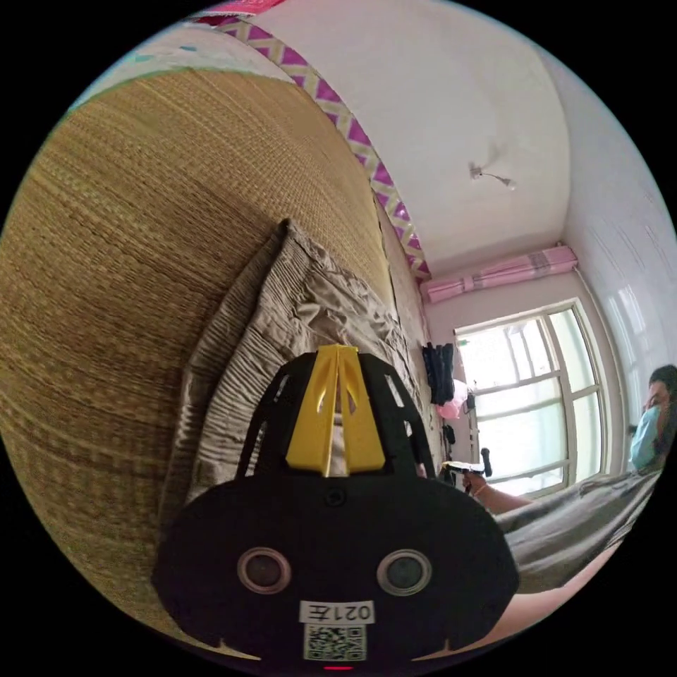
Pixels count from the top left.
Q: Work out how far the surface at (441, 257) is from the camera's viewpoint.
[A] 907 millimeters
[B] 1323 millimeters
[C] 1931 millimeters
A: C
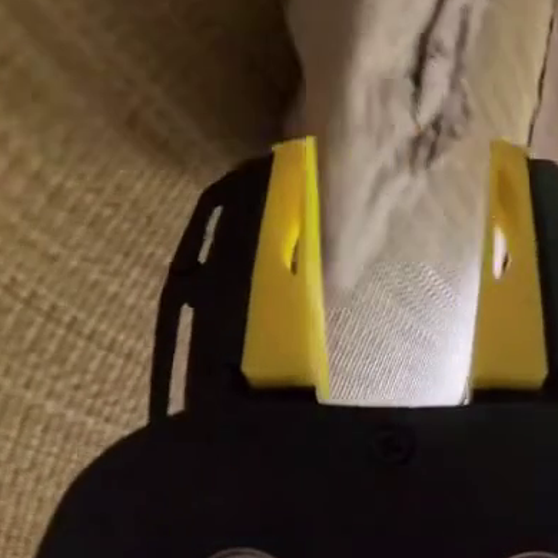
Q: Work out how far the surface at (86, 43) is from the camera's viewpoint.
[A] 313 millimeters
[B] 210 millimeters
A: B
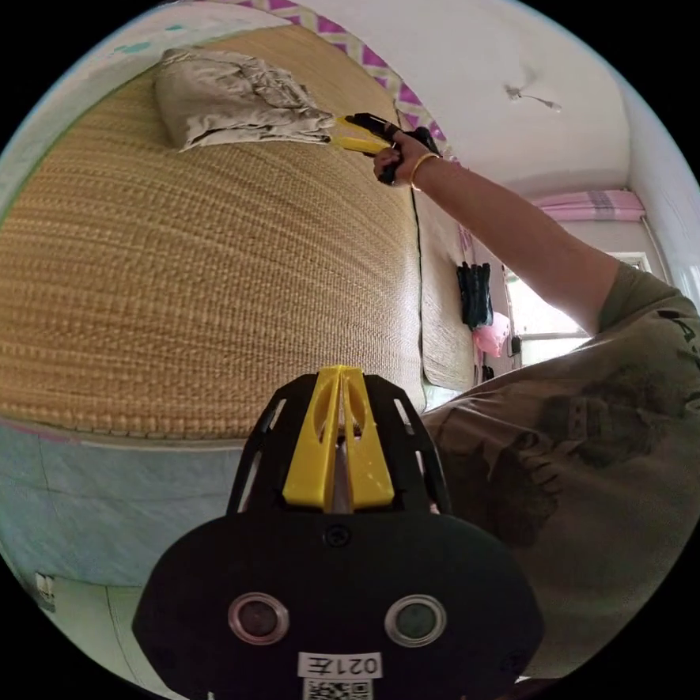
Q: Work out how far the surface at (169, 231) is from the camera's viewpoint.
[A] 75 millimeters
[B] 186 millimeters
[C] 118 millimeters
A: B
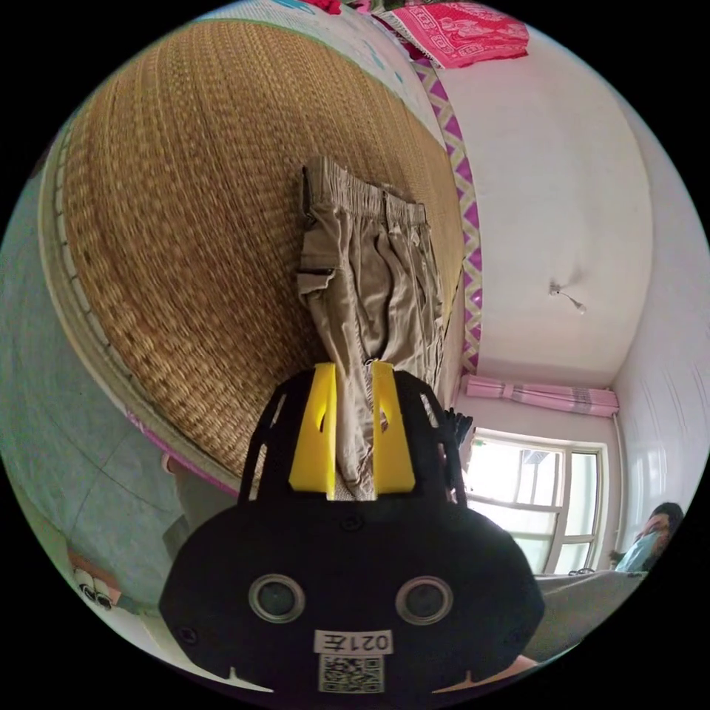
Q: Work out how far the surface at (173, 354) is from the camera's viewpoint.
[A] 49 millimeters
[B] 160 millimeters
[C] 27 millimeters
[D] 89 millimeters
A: D
